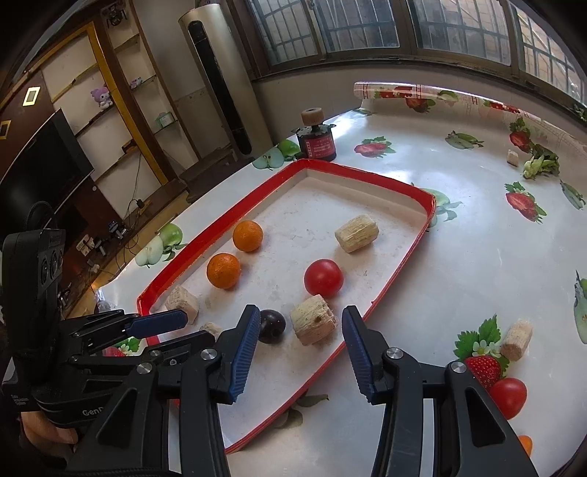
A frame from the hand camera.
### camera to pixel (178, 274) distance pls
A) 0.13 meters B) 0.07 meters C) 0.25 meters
C)

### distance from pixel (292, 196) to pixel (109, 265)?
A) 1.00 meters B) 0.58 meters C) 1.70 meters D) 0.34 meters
C)

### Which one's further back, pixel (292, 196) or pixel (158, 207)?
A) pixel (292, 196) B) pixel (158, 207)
B)

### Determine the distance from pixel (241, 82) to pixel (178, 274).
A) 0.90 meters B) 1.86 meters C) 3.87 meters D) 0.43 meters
B)

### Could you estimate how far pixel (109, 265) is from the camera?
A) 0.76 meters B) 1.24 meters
B)

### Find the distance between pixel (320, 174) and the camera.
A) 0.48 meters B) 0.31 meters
B)

